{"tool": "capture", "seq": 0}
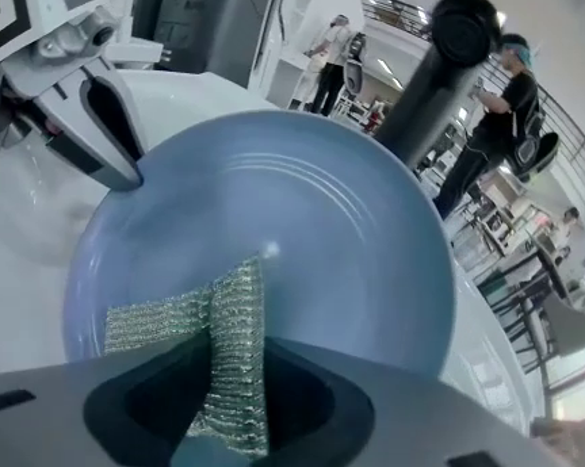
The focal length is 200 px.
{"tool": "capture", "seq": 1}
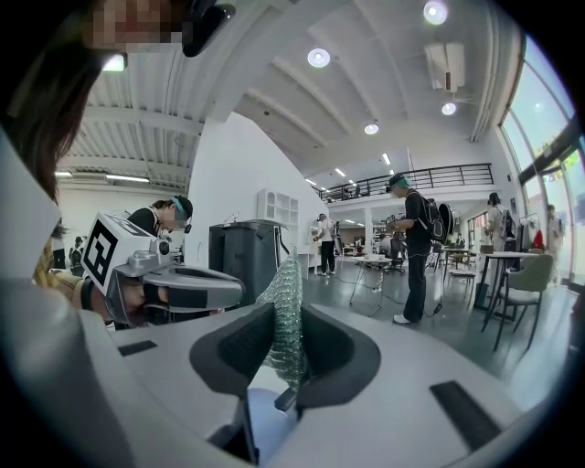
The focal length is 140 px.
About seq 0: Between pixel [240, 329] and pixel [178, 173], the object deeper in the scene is pixel [178, 173].
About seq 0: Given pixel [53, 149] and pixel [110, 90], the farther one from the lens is pixel [110, 90].
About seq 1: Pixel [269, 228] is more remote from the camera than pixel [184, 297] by 121.5 cm.
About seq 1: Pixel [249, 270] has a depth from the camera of 117.1 cm.
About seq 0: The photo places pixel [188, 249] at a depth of 13.9 cm.
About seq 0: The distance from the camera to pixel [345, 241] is 12.9 cm.
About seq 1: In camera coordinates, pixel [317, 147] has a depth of 592.4 cm.
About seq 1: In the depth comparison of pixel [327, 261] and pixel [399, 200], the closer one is pixel [327, 261].
